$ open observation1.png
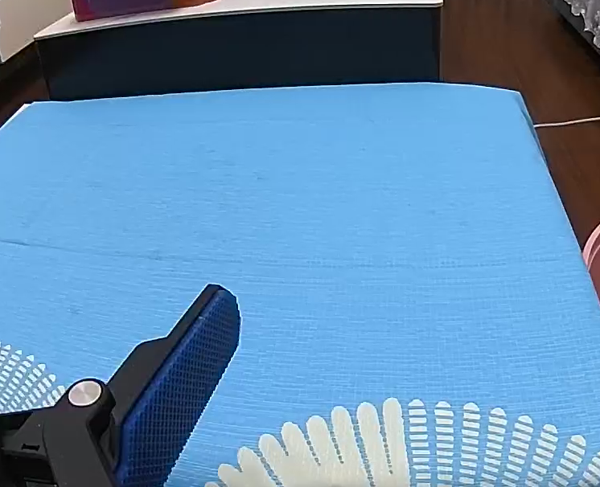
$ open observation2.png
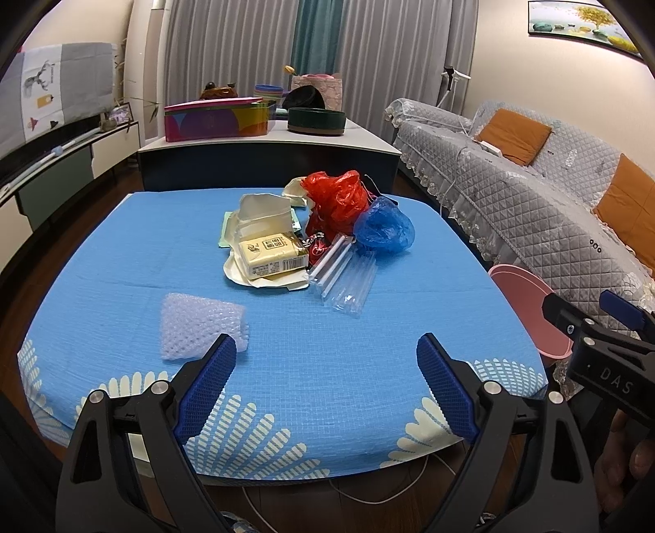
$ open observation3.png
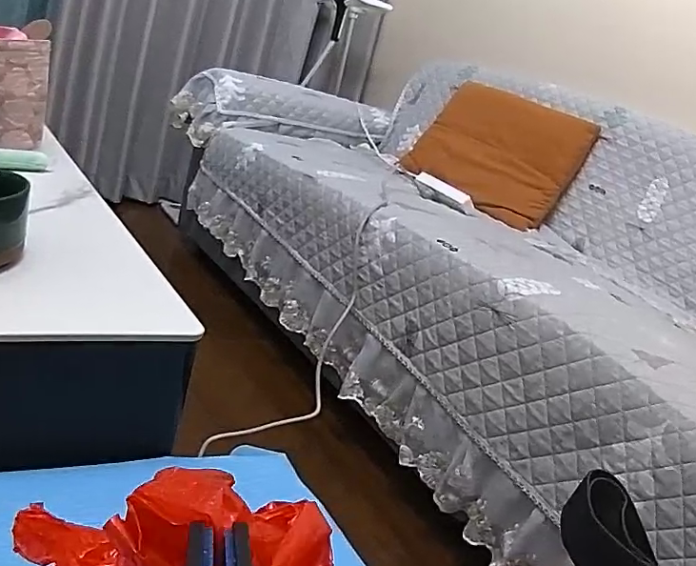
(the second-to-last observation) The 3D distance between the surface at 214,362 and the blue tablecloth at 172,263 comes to 26.1 cm.
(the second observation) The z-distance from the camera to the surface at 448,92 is 174.3 cm.
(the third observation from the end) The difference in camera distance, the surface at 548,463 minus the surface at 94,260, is -18.0 cm.
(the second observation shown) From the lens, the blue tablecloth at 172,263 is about 28.9 cm away.
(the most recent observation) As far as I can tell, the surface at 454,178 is 156.8 cm from the camera.
